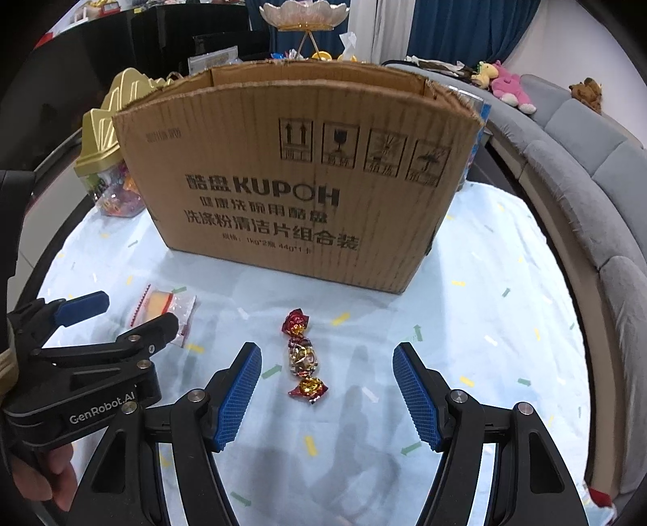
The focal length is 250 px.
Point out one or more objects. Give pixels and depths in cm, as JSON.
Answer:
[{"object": "bench", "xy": [485, 308], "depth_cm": 19.7}, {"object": "foil candy", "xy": [303, 356], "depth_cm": 15.2}]

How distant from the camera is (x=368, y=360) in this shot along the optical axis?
16.9 centimetres

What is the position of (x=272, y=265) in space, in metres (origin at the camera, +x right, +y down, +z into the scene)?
(-0.045, -0.011, 0.201)

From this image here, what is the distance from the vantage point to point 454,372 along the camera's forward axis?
16.3 cm

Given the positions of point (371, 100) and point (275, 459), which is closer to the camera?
point (371, 100)

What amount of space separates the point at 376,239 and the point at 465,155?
75 millimetres

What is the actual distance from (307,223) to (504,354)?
19.4 cm

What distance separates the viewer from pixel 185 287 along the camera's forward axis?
19.5 cm

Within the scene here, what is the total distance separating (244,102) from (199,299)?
0.509ft

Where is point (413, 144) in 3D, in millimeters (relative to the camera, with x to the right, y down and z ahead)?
(39, -60, 96)

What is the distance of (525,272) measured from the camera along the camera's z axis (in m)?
0.223

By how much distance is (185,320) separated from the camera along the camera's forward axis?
0.569ft

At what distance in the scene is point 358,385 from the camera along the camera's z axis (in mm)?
158

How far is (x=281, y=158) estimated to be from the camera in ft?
0.383

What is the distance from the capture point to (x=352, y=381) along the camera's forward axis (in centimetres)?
16.0

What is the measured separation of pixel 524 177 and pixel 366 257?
1.248 meters

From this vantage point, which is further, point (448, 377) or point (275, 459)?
point (448, 377)

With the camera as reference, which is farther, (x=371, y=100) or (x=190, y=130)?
(x=190, y=130)
